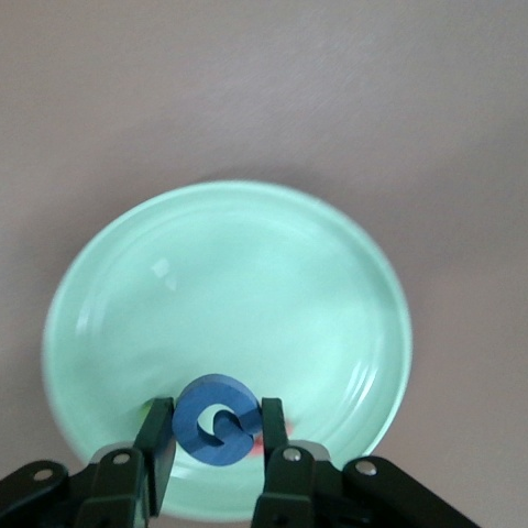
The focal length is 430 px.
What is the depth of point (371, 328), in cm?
24.3
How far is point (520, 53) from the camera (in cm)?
22.3
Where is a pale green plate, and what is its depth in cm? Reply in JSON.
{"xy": [220, 286], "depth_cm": 24.1}
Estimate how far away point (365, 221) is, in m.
0.240
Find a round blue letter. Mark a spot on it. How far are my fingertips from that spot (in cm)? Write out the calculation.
Where the fingertips would meet: at (216, 420), depth ≈ 16.4 cm
Round blue letter: at (216, 418), depth ≈ 14.6 cm
Forward = object depth − fingertip depth = 14.6 − 16.4 = -1.8 cm
Right of the fingertips ≈ 0.1 cm
Down from the fingertips ≈ -0.7 cm
Straight-line distance = √(forward² + right² + down²) = √((-1.8)² + 0.1² + (-0.7)²) = 1.9 cm
